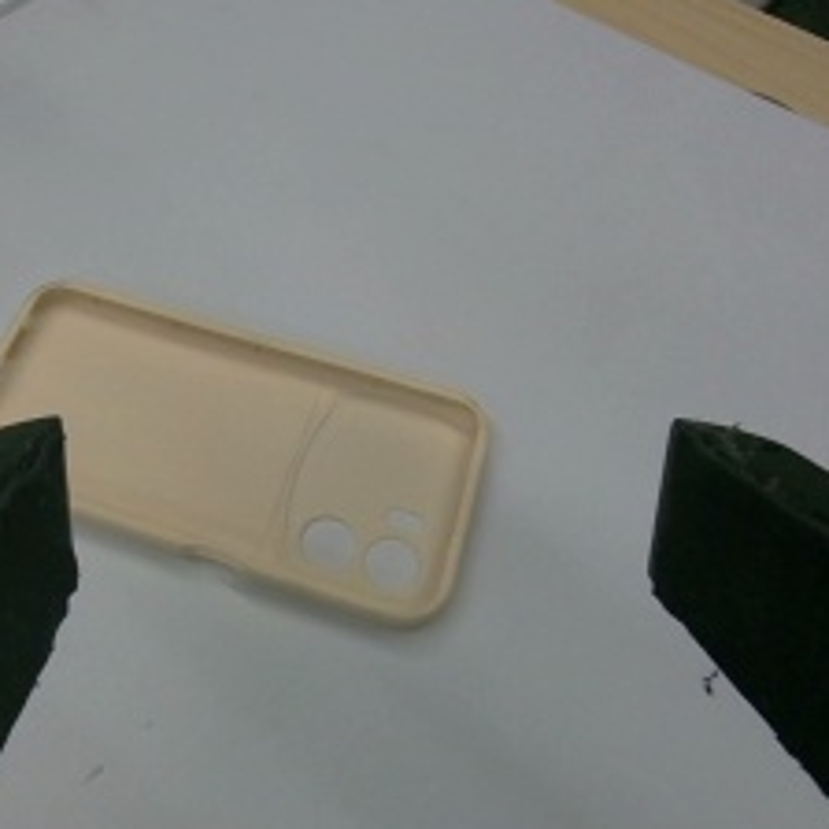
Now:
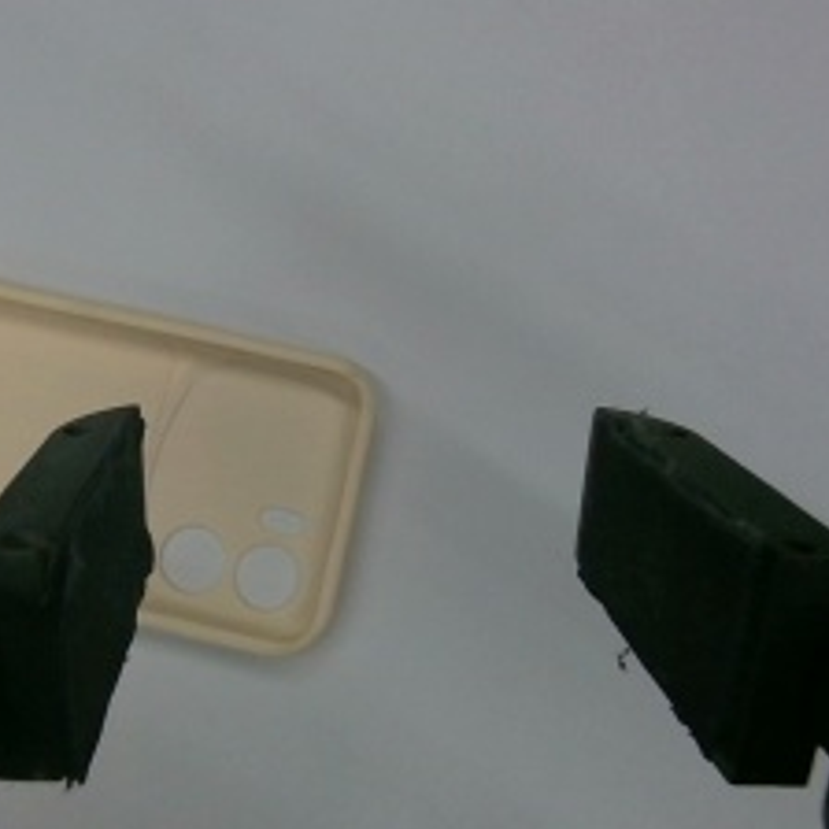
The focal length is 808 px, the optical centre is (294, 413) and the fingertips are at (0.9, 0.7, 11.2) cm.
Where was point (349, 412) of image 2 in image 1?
[466, 438]
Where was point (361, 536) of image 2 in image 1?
[474, 538]
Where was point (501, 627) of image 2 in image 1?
[599, 626]
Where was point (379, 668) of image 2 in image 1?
[490, 649]
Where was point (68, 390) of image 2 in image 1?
[231, 403]
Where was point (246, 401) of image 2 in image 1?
[379, 423]
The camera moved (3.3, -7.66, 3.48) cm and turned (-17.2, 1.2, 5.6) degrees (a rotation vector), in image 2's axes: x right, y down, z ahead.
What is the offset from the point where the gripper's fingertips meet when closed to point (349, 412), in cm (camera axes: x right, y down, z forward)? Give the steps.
In image 1: (466, 438)
Lens distortion: small
Without the rotation = (466, 438) rotated by (17.2, -1.2, -5.6) degrees = (444, 174)
Parallax in y = 174 - 412 = -238 px
Pixels from centre = 174 - 413 = -239 px
Depth = (focal length * move down - pixels from centre * move ahead) / parallax = (808 * (-7.66) - (-239) * 3.48) / (-238) = (-6189.28 - (-831.72)) / (-238) = -5357.56 / (-238) = 22.5 cm
Right of the camera = (x - centre x) * depth / focal length = (349 - 294) * 22.5 / 808 = 1.5 cm
Down from the camera = (y - centre y) * depth / focal length = (412 - 413) * 22.5 / 808 = 0.0 cm
Offset = (right, down, depth) - fingertips = (1.5, 0.0, 22.5) - (0.9, 0.7, 11.2) = (0.6, -0.7, 11.3) cm
If I closed now, would that point be between the fingertips? no
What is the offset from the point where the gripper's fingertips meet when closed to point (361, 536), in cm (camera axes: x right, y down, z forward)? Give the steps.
In image 1: (474, 538)
Lens distortion: small
Without the rotation = (474, 538) rotated by (17.2, -1.2, -5.6) degrees = (456, 277)
Parallax in y = 277 - 536 = -259 px
Pixels from centre = 277 - 413 = -136 px
Depth = (focal length * move down - pixels from centre * move ahead) / parallax = (808 * (-7.66) - (-136) * 3.48) / (-259) = (-6189.28 - (-473.28)) / (-259) = -5716 / (-259) = 22.1 cm
Right of the camera = (x - centre x) * depth / focal length = (361 - 294) * 22.1 / 808 = 1.8 cm
Down from the camera = (y - centre y) * depth / focal length = (536 - 413) * 22.1 / 808 = 3.4 cm
Offset = (right, down, depth) - fingertips = (1.8, 3.4, 22.1) - (0.9, 0.7, 11.2) = (0.9, 2.7, 10.9) cm
If I closed now, would that point be between the fingertips? no
